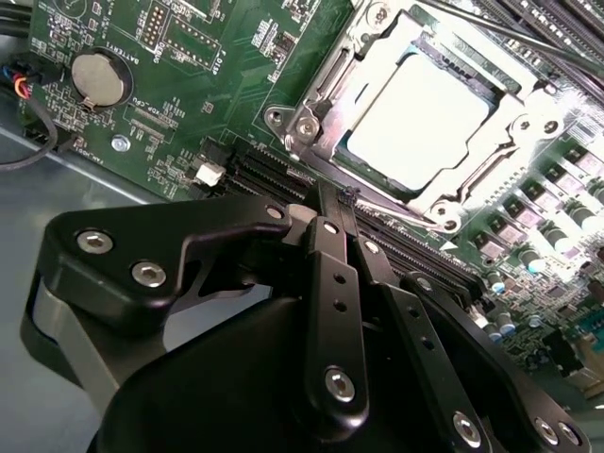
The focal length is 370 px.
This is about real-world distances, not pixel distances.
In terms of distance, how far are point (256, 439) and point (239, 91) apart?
126 millimetres

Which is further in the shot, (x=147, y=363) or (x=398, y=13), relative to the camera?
(x=398, y=13)

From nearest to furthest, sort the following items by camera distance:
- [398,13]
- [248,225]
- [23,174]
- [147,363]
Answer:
[147,363], [248,225], [398,13], [23,174]

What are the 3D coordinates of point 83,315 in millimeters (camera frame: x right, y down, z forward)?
(-40, 17, 68)

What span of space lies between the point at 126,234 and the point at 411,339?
0.07 meters

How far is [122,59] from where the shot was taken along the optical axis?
0.471ft

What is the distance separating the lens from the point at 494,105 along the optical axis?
0.455 ft

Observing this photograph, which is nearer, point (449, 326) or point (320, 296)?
point (320, 296)

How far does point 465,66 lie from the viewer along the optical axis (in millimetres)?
135

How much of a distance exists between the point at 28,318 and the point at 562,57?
17.7cm

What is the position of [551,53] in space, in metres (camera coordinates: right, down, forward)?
(0.089, -0.061, 0.130)

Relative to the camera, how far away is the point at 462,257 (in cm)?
18.5

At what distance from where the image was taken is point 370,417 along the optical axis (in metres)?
0.07

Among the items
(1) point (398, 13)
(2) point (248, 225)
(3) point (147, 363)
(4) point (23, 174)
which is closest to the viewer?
(3) point (147, 363)

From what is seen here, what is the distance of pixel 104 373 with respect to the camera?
0.06 metres

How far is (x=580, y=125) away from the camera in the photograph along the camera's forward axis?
0.15 metres

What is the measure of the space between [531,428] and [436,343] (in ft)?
0.08

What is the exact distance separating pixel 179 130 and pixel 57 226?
0.319ft

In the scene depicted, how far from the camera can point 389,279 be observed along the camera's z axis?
11.2cm

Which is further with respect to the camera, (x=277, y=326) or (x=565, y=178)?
(x=565, y=178)

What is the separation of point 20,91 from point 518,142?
18.8 cm

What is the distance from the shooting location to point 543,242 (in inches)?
6.95

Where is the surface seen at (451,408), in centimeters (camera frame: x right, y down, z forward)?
(2.8, 3.4, 6.8)
